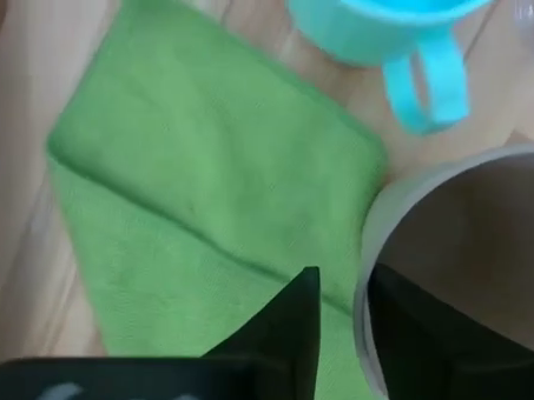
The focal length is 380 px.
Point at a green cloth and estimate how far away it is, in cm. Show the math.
Position in the image: (217, 170)
Endpoints: (63, 211), (366, 211)
Size in the image = 366 - 63 = 303 px
Physical size: about 16.0 cm
Distance from the camera = focal length * physical size / size in the image = 380 * 16.0 / 303 = 20.1 cm
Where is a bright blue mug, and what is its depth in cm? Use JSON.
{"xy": [371, 33], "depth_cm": 13.7}
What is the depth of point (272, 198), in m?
0.20
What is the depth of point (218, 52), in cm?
19.0
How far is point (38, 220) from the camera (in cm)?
20.8
